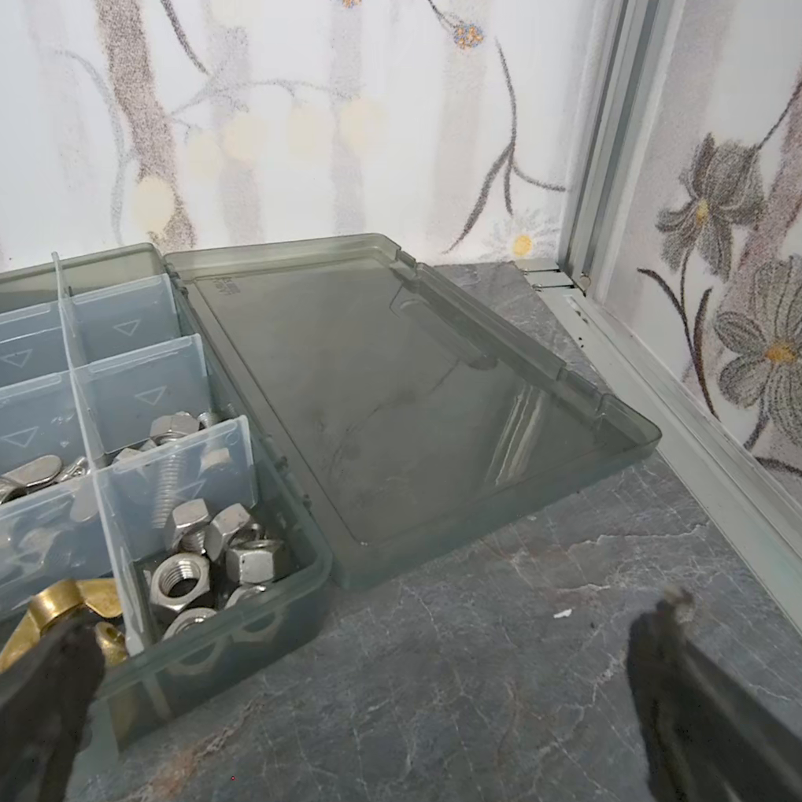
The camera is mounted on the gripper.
With a tolerance of 5 cm, is the gripper pointed at the threaded silver bolt near (166, 478)? Return JSON.
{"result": false}
Along the direction of approach, how far does the threaded silver bolt near (166, 478) lie ahead of the tips (centimetres)? No need to be exact. Return JSON.
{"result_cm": 12}
